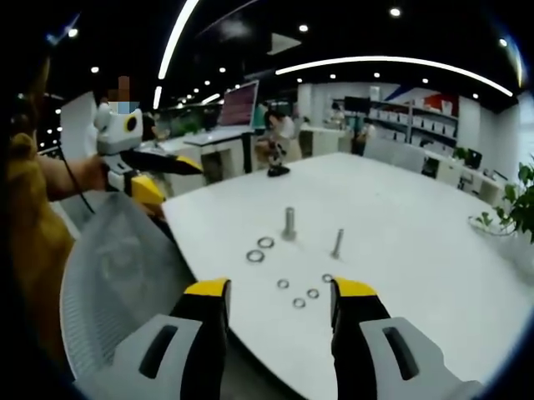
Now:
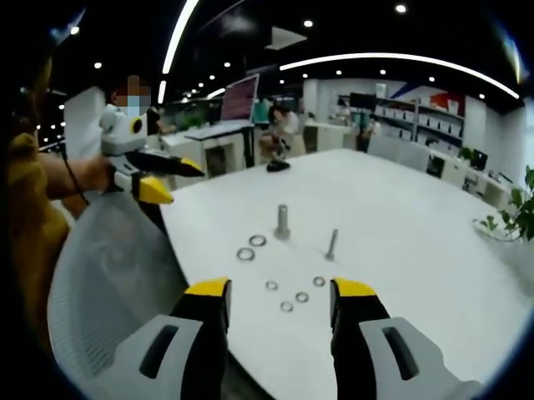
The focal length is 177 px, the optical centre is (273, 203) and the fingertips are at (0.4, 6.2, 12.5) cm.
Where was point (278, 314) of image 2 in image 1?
[290, 311]
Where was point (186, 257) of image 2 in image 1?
[195, 260]
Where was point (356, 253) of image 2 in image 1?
[360, 252]
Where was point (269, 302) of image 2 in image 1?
[281, 299]
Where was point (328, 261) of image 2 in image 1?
[334, 259]
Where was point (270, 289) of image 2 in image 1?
[282, 287]
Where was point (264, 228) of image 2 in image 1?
[272, 230]
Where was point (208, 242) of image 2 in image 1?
[216, 246]
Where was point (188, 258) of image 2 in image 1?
[197, 262]
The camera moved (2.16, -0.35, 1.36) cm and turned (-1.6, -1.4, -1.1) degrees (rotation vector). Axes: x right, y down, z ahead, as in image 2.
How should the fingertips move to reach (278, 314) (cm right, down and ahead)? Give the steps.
Match in image 1: (290, 311)
Lens distortion: too large to triangulate
Depth ~ 20.0 cm
Right of the camera ~ 0.7 cm
Down from the camera ~ 14.8 cm
From the fingertips = (right, down, depth) - fingertips = (0.7, 14.8, 20.0) - (0.4, 6.2, 12.5) = (0.3, 8.6, 7.5) cm
Would the fingertips close on that exact spot? no
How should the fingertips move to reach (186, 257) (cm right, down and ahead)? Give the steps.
Match in image 1: (195, 260)
Lens distortion: too large to triangulate
Depth ~ 29.0 cm
Right of the camera ~ -16.1 cm
Down from the camera ~ 10.1 cm
From the fingertips = (right, down, depth) - fingertips = (-16.1, 10.1, 29.0) - (0.4, 6.2, 12.5) = (-16.5, 3.9, 16.5) cm
Would the fingertips close on that exact spot? no
